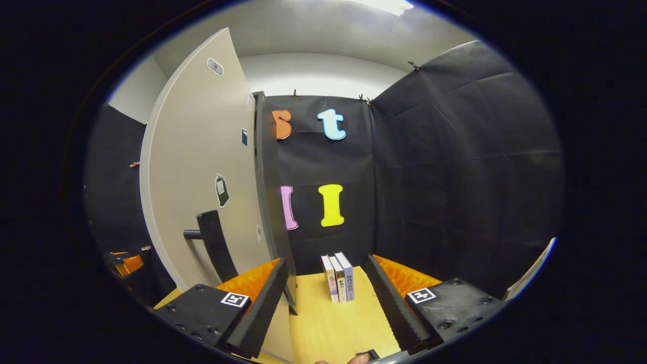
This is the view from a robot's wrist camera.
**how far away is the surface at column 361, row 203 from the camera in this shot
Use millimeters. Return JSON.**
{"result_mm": 970}

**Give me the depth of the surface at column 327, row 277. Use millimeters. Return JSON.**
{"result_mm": 500}

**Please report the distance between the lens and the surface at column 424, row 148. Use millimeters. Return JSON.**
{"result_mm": 606}

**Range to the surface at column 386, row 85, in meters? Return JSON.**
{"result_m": 1.12}

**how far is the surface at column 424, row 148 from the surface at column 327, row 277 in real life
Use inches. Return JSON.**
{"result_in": 28}

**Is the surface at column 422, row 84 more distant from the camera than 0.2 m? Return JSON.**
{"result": true}

